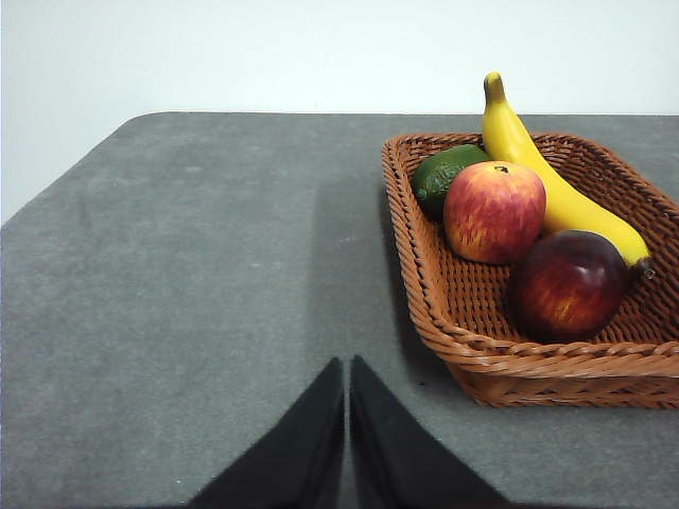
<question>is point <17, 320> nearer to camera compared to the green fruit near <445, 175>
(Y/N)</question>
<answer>Y</answer>
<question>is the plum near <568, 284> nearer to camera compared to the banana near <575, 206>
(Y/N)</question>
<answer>Y</answer>
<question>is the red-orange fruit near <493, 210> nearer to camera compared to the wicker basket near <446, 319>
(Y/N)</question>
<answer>N</answer>
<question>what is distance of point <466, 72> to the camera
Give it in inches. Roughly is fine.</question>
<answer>Approx. 27 in</answer>
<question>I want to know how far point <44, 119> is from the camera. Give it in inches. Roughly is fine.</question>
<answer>Approx. 27 in</answer>
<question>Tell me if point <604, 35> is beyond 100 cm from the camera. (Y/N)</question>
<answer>N</answer>
